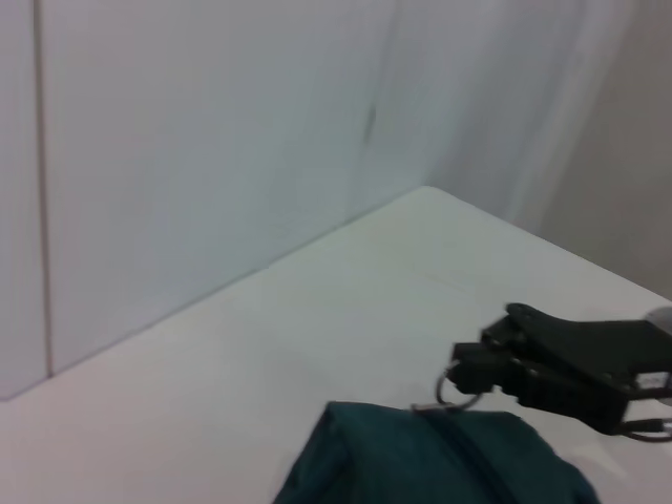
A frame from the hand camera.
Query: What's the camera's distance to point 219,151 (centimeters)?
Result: 49.9 centimeters
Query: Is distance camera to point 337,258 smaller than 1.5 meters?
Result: yep
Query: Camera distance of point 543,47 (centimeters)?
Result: 99.7 centimeters
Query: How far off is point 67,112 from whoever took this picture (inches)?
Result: 14.6 inches
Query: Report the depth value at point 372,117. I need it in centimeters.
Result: 67.1 centimeters
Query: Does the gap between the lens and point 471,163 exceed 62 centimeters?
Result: yep
